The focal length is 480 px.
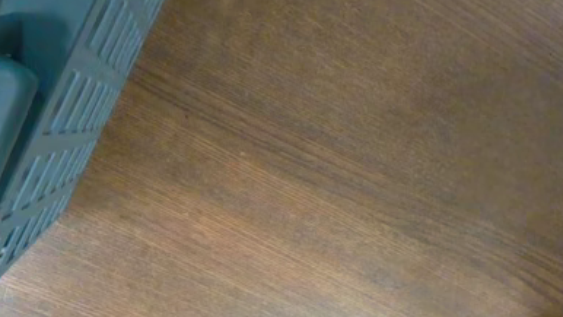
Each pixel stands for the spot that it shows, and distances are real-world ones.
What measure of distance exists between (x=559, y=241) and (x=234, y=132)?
0.300 metres

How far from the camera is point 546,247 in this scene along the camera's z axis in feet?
1.359

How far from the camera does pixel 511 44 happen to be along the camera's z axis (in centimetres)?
40.4

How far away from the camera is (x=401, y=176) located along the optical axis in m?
0.395

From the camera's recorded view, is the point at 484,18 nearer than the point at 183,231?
No

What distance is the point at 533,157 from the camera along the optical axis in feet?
1.344

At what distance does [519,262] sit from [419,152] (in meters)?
0.135

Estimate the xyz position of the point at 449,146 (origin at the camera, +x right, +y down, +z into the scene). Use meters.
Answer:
(0.140, -0.009, 0.400)

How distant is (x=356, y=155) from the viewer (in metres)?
0.389

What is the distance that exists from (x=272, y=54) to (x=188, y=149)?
3.89 inches

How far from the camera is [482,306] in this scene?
0.408m

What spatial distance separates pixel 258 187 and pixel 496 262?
0.218 m

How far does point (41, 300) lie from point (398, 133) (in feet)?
1.035

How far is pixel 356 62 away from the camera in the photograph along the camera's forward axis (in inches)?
15.24

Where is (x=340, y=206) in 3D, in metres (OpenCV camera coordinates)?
(0.048, 0.040, 0.389)

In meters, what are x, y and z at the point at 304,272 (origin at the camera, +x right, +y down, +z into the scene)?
(0.018, 0.094, 0.387)

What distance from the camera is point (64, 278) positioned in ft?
1.188

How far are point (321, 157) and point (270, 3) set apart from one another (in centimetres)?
12.6

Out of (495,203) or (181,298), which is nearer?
(181,298)

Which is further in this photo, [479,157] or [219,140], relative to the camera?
[479,157]

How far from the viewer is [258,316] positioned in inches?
15.09
